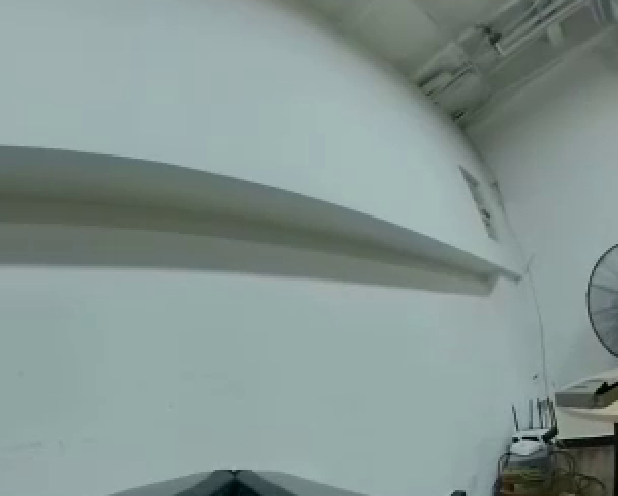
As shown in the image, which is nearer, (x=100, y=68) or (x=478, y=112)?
(x=100, y=68)

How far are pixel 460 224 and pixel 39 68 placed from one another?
183.0 centimetres

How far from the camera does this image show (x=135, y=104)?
0.598 metres

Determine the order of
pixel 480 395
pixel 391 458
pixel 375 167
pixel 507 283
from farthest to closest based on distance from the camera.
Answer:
pixel 507 283 → pixel 480 395 → pixel 375 167 → pixel 391 458

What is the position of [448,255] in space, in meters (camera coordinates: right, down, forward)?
(0.698, 0.017, 1.551)

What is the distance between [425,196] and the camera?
1.471 meters

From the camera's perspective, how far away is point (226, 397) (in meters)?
0.594

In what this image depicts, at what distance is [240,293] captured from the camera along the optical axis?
743 millimetres

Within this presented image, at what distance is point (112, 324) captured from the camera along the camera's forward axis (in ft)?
1.658

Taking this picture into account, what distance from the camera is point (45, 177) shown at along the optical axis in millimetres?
467

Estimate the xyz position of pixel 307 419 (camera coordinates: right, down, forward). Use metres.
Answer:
(0.012, 0.438, 0.713)

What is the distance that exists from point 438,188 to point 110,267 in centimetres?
159.5

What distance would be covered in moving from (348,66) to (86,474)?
202.0 centimetres

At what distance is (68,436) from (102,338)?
0.649 feet

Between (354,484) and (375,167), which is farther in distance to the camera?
(375,167)

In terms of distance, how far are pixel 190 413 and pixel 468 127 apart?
369.4cm

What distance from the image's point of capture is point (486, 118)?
10.096 ft

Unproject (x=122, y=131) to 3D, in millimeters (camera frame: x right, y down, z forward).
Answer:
(-351, -250, 541)

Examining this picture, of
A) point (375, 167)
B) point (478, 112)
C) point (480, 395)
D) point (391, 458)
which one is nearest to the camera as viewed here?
point (391, 458)

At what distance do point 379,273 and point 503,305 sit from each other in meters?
1.750

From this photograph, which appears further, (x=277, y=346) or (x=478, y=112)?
(x=478, y=112)

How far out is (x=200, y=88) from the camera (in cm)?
76.6

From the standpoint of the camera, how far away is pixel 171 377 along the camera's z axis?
53.5 centimetres
